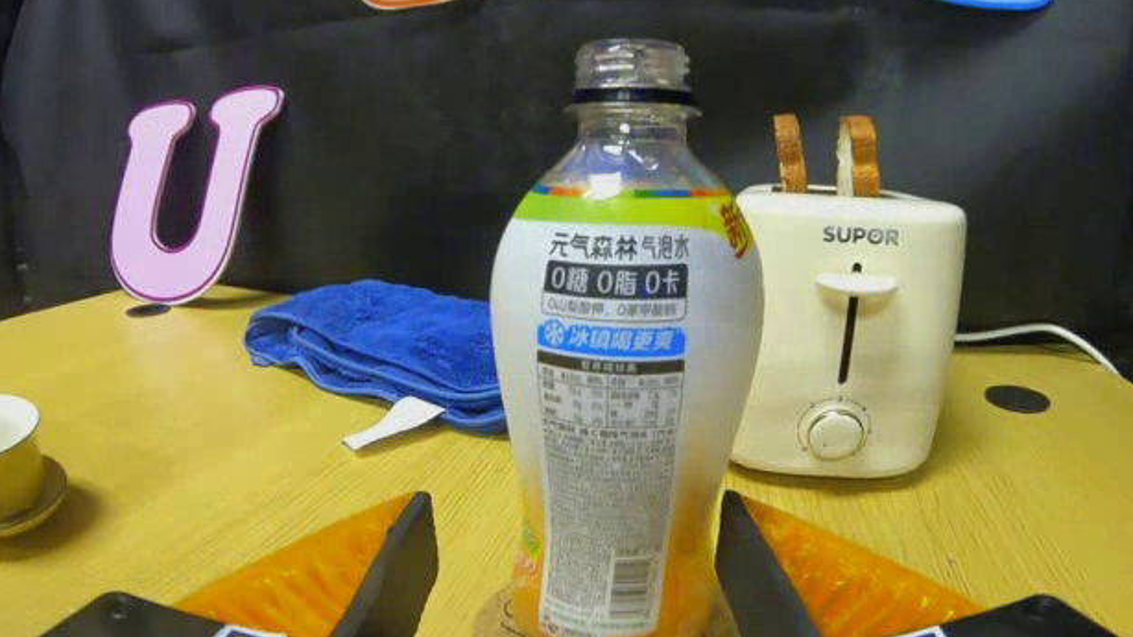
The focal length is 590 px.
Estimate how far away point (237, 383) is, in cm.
40.6
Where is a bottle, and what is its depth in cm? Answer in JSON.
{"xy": [624, 288], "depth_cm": 11.0}
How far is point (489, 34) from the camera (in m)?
0.522
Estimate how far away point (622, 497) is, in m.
0.121
